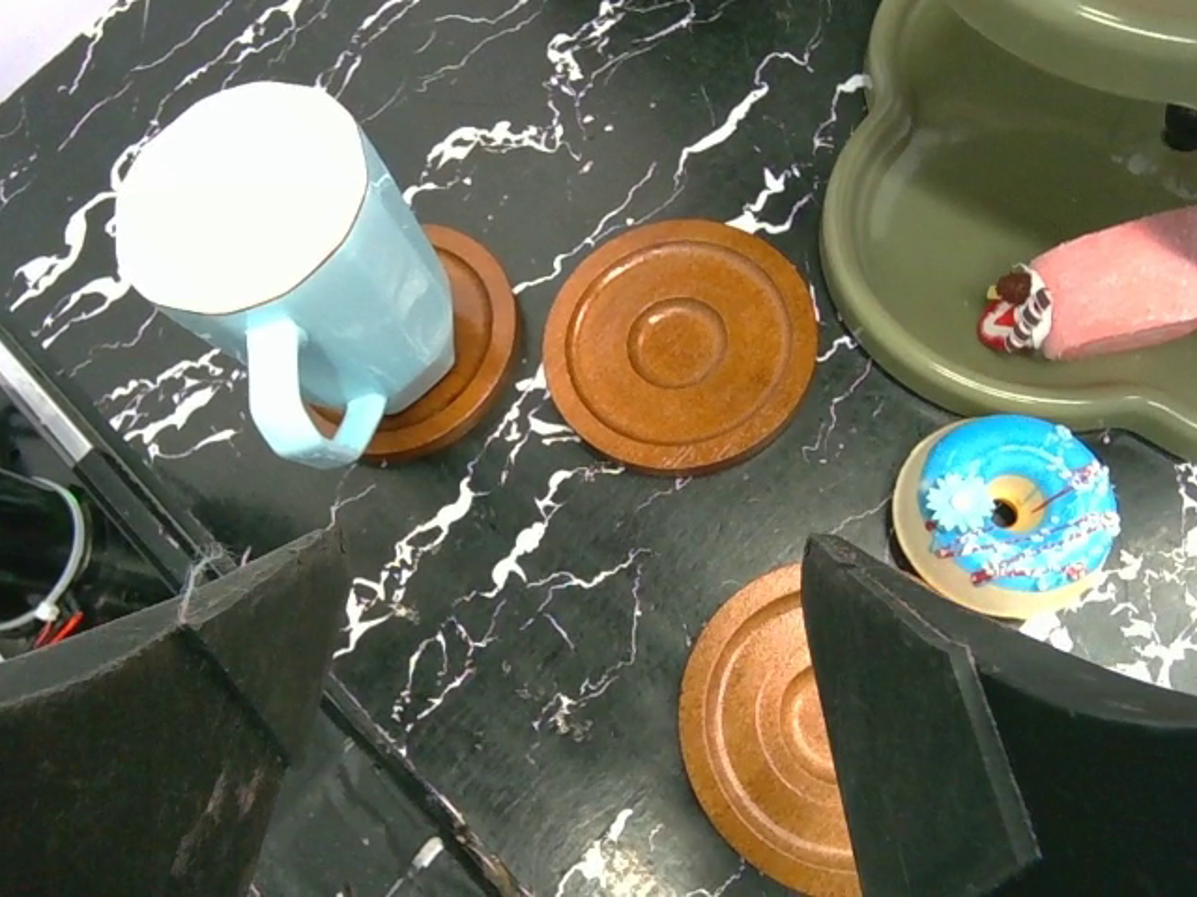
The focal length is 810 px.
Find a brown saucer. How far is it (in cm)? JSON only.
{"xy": [683, 326], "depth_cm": 33.0}
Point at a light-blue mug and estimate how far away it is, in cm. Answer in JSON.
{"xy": [270, 243], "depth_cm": 23.5}
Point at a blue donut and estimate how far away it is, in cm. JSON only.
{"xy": [1009, 458], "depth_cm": 26.8}
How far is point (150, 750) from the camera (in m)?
0.085
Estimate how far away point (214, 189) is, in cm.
24.5
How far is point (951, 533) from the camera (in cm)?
26.0
